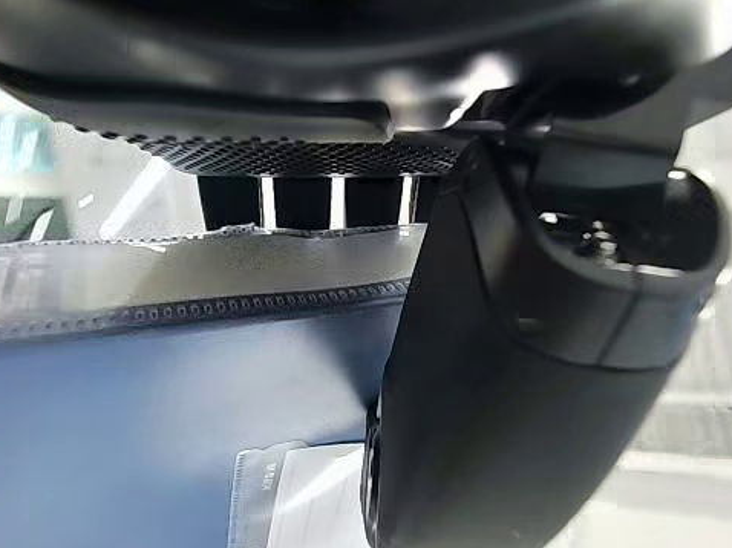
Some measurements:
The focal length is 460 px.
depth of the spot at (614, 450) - 75 mm
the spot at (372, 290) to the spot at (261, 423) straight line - 39 mm
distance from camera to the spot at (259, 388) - 99 mm
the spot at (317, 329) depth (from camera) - 97 mm
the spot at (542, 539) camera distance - 91 mm
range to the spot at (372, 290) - 102 mm
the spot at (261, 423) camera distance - 104 mm
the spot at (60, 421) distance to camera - 97 mm
